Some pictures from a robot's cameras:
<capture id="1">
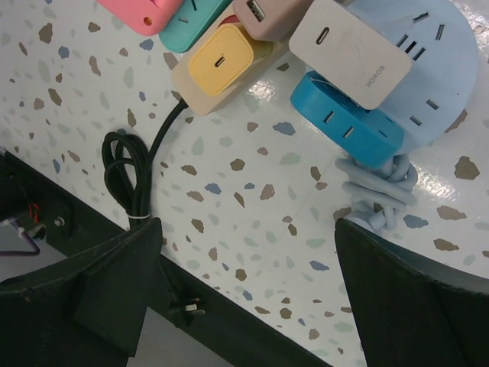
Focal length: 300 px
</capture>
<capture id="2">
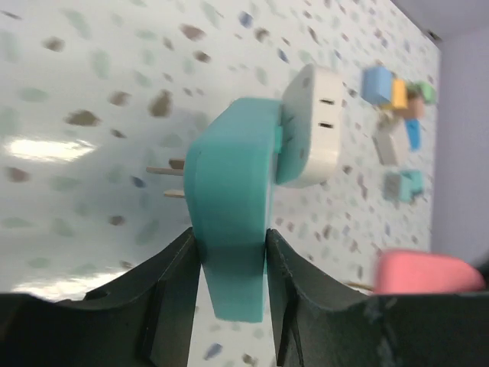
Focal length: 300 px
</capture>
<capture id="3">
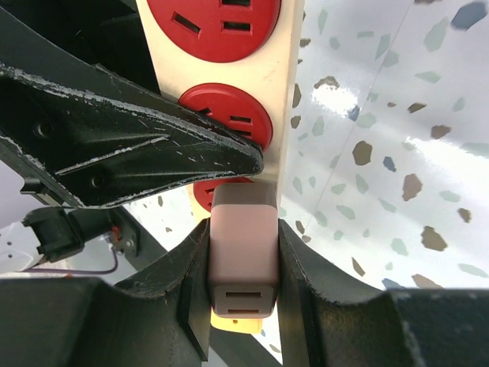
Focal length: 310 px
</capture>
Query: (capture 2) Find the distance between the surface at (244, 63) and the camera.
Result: 28.7 cm.
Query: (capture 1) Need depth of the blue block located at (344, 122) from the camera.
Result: 15.1 cm.
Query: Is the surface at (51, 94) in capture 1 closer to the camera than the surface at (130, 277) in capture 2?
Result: Nope.
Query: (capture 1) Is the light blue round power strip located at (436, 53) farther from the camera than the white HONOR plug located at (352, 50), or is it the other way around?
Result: The light blue round power strip.
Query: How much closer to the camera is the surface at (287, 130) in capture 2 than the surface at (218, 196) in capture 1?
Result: 15.3 cm.
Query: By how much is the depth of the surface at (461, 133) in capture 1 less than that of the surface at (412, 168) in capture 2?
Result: 34.8 cm.
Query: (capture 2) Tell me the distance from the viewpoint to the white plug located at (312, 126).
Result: 14.1 cm.
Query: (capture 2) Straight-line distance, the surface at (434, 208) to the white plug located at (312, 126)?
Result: 64.2 cm.
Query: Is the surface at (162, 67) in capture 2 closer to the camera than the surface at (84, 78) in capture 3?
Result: Nope.
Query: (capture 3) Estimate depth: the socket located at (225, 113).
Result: 10.7 cm.
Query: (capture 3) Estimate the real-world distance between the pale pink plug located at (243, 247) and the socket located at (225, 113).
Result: 4.9 cm.
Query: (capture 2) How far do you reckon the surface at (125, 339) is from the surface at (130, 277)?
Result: 3.5 cm.
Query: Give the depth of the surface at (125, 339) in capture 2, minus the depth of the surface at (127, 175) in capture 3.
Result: -8.0 cm.
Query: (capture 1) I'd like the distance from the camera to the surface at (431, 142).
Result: 22.1 cm.
